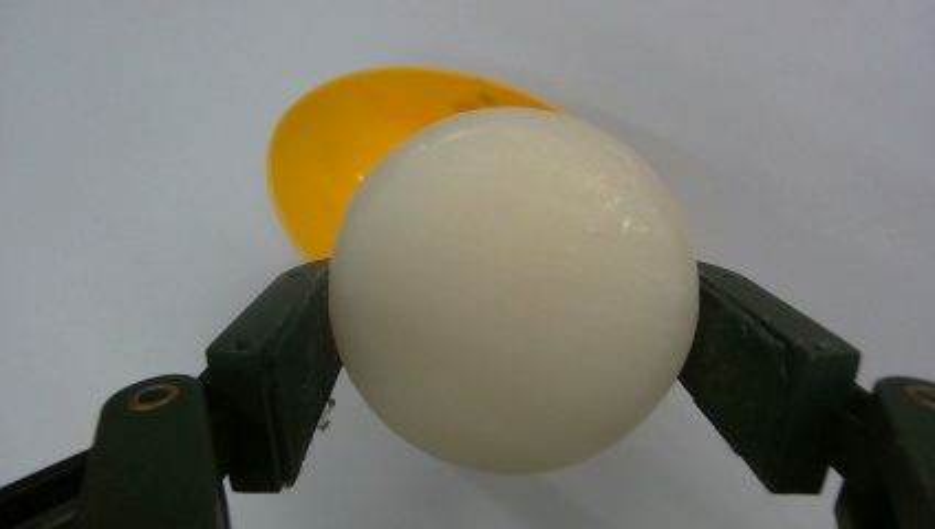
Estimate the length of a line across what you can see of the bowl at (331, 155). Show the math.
Actual span ≈ 7.0 cm
Edge pixels: (274, 202), (471, 75)
Span in the image = √((471 - 274)² + (202 - 75)²) = 234 px
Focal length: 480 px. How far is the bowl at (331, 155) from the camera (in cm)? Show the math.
Distance from the camera = focal length × actual span / span in the image = 480 × 7.0 / 234 = 14.4 cm
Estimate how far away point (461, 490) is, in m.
0.171
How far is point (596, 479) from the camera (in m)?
0.164
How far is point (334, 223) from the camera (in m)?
0.153
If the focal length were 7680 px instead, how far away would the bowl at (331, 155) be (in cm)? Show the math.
Distance from the camera = focal length × actual span / span in the image = 7680 × 7.0 / 234 = 229.7 cm
